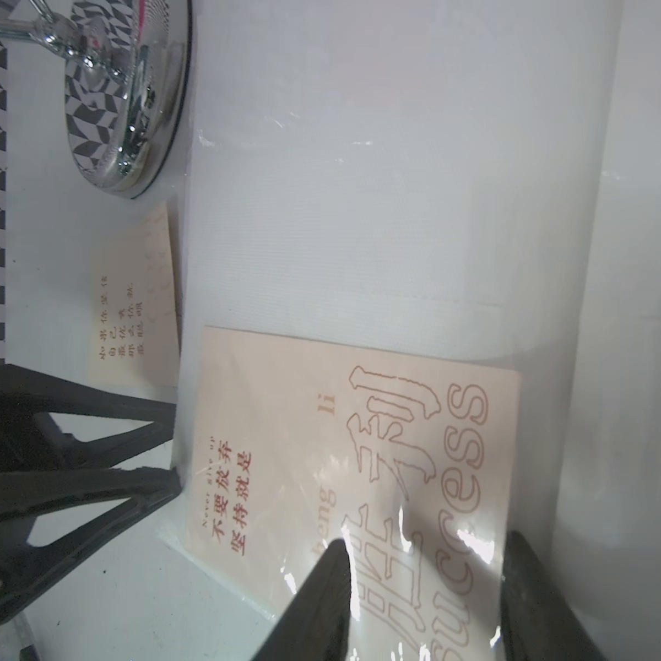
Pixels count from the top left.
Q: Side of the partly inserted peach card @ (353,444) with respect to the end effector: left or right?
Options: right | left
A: left
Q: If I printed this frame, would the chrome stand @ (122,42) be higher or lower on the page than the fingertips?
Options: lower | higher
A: higher
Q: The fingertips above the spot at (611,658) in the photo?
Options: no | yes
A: yes
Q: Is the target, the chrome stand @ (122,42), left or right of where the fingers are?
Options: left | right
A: left
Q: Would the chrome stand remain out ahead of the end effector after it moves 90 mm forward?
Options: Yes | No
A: Yes
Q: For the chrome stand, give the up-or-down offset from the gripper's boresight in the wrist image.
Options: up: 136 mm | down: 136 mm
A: up: 136 mm
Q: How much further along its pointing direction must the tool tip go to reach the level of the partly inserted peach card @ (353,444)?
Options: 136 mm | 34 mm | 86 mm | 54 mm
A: 34 mm
